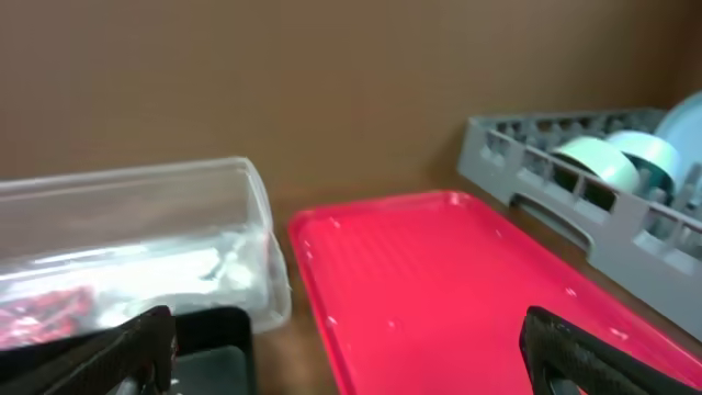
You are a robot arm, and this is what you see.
[request] L/R offset to the red tray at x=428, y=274 from the tips?
(1) left: 0.089 meters
(2) right: 0.089 meters
[reply] 2
[request] From the tips of the fingers, how far forward along the approach axis is the red tray?
(1) 0.142 meters
(2) 0.077 meters
(3) 0.263 meters
[reply] 3
